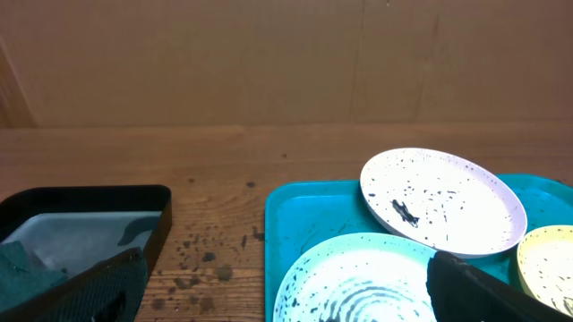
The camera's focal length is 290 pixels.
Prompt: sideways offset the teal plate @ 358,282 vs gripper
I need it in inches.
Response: 2.7 inches to the right

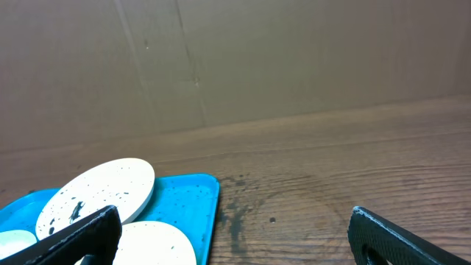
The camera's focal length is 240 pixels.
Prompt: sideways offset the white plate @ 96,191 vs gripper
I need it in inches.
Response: 9.9 inches to the left

